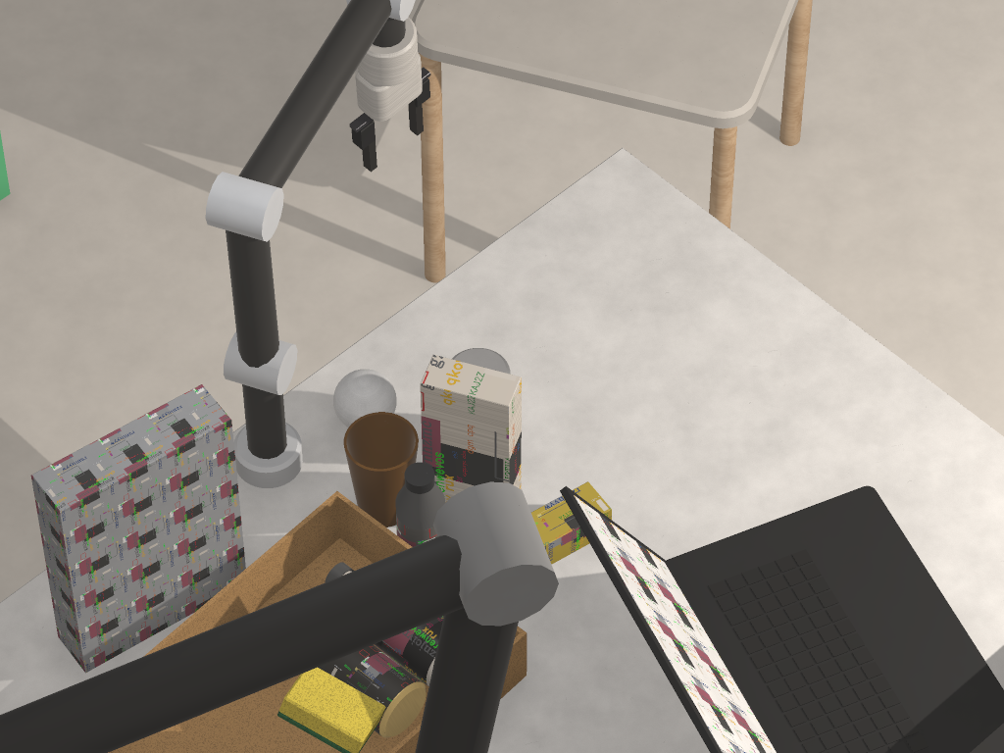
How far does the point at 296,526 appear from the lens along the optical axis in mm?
3778

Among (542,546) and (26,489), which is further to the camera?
(26,489)

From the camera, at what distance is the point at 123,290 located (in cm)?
493.3

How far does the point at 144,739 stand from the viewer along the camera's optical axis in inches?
145.84

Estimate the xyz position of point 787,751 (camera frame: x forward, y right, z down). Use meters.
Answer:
(3.684, 0.281, 0.369)

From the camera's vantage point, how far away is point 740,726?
3.612 meters

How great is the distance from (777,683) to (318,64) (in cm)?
76.6

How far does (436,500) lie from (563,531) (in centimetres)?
15.0

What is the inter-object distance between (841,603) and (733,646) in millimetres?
123

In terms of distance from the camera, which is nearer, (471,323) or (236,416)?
(471,323)

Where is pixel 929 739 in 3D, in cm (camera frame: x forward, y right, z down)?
(369.2, 42.2, 35.8)

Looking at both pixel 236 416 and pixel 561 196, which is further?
pixel 236 416

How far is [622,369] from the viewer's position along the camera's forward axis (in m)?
3.999

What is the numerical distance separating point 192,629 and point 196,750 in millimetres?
120

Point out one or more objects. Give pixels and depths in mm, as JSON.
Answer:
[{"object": "cup", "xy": [379, 461], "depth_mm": 3869}, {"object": "box", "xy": [140, 527], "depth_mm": 3641}]

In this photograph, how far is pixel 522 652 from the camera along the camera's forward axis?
3.714 meters

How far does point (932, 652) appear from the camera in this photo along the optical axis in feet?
12.324

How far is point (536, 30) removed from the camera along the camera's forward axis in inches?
180.73
